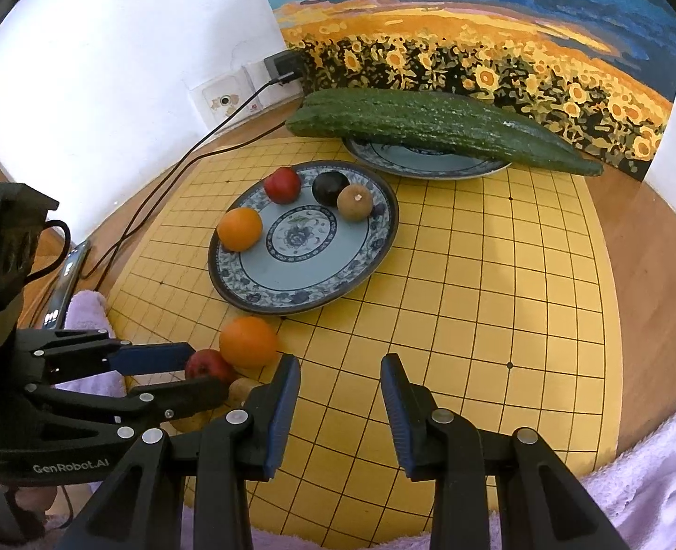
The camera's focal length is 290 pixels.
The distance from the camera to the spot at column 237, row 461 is 59mm.
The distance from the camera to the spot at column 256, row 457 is 63mm.
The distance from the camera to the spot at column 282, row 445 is 74mm.
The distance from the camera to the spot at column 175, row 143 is 368mm.
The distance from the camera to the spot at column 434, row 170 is 220mm.
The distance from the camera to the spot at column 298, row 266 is 199mm.
